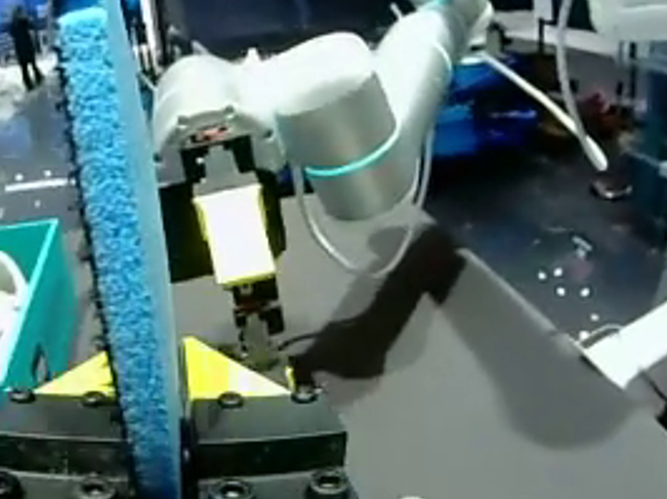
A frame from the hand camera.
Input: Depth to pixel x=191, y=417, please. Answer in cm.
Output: 8.2 cm
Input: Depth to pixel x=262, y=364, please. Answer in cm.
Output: 21.3 cm
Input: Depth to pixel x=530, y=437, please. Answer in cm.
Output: 50.3 cm
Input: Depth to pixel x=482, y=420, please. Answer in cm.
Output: 53.5 cm
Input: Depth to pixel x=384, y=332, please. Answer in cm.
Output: 68.5 cm
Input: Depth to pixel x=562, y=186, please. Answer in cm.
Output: 281.1 cm
